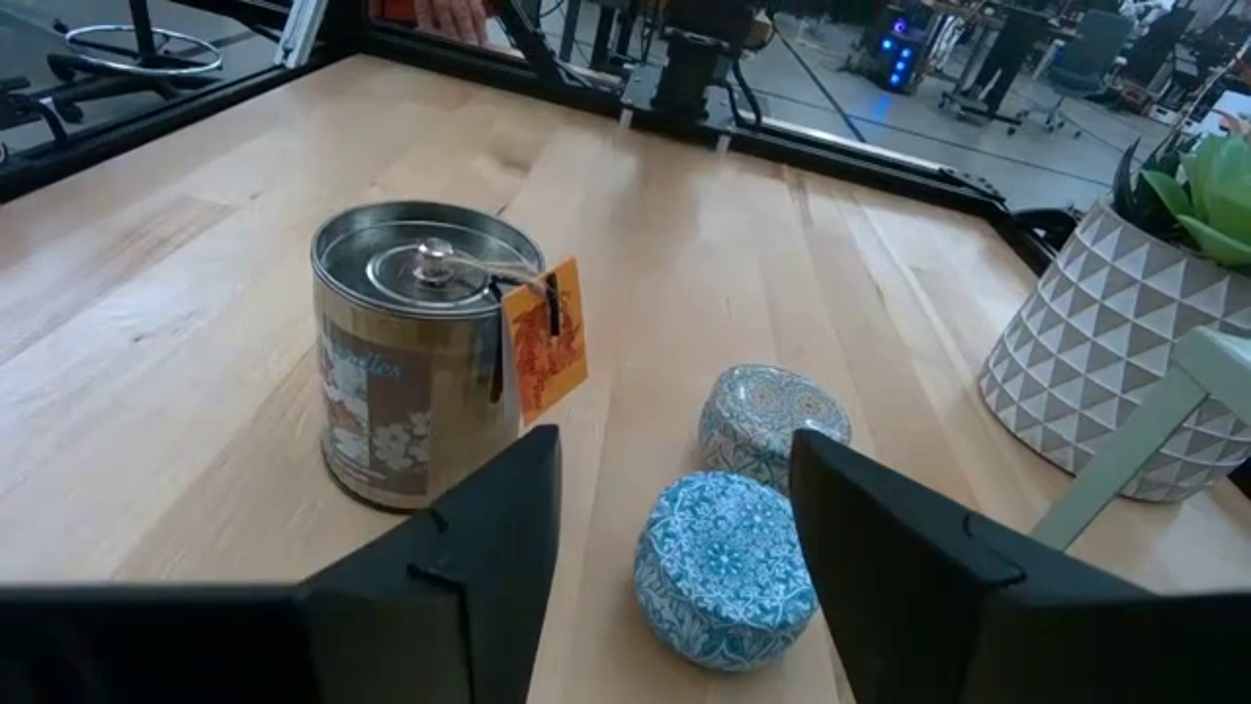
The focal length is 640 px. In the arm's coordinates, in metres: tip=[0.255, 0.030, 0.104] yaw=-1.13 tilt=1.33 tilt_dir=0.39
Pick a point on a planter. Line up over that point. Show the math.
Planter: pixel (1126, 292)
Where the gripper would land: below the picture
Error right in the picture ~ 0.250 m
Error up in the picture ~ 0.192 m
Picture right, in the arm's axes = (cos(yaw), sin(yaw)) = (cos(-1.13), sin(-1.13)) = (0.427, -0.904)
Picture up, in the arm's axes = (-sin(yaw), cos(yaw)) = (0.904, 0.427)
Move = error right * picture right + error up * picture up = 0.250 * (0.427, -0.904) + 0.192 * (0.904, 0.427) = (0.280, -0.144) m
Goal = tip + move = (0.255, 0.030) + (0.280, -0.144) = (0.535, -0.114) m
Distance to move = sqrt(0.280**2 + (-0.144)**2) = 0.315 m
Lined up before moving (within 0.02 m)? 0.315 >= 0.02, so no
